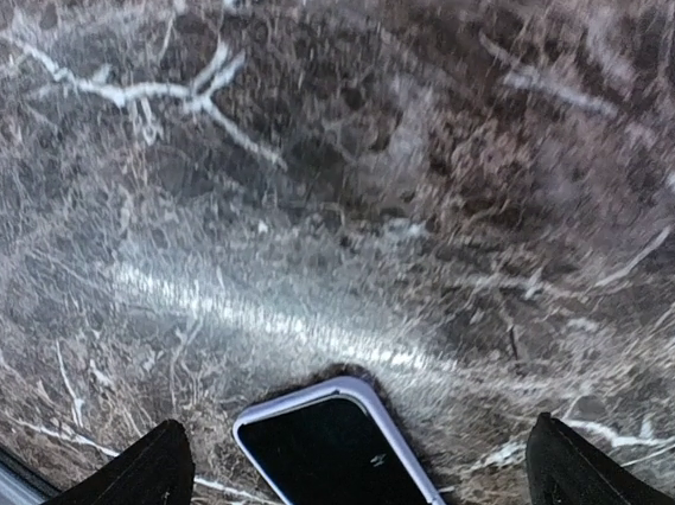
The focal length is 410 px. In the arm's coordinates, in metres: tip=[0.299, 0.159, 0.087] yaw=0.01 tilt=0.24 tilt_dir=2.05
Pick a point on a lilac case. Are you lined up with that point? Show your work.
Lilac case: at (348, 387)
Where the gripper would land: (380, 328)
Error right in the picture: about -0.013 m
Error up in the picture: about -0.025 m
Picture right, in the arm's axes = (cos(yaw), sin(yaw)) = (cos(0.01), sin(0.01)) = (1.000, 0.010)
Picture up, in the arm's axes = (-sin(yaw), cos(yaw)) = (-0.010, 1.000)
Move = error right * picture right + error up * picture up = -0.013 * (1.000, 0.010) + (-0.025) * (-0.010, 1.000) = (-0.013, -0.025) m
Target = tip + move = (0.299, 0.159) + (-0.013, -0.025) = (0.286, 0.134) m
Length of the move = sqrt((-0.013)^2 + (-0.025)^2) = 0.028 m
Lined up (within 0.02 m)? 0.028 >= 0.02, so no
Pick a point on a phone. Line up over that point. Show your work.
Phone: at (324, 442)
Where the gripper would land: (380, 328)
Error right in the picture: about -0.026 m
Error up in the picture: about -0.058 m
Picture right, in the arm's axes = (cos(yaw), sin(yaw)) = (cos(0.01), sin(0.01)) = (1.000, 0.010)
Picture up, in the arm's axes = (-sin(yaw), cos(yaw)) = (-0.010, 1.000)
Move = error right * picture right + error up * picture up = -0.026 * (1.000, 0.010) + (-0.058) * (-0.010, 1.000) = (-0.025, -0.058) m
Target = tip + move = (0.299, 0.159) + (-0.025, -0.058) = (0.274, 0.101) m
Length of the move = sqrt((-0.025)^2 + (-0.058)^2) = 0.063 m
Already lined up (within 0.02 m)? 0.063 >= 0.02, so no
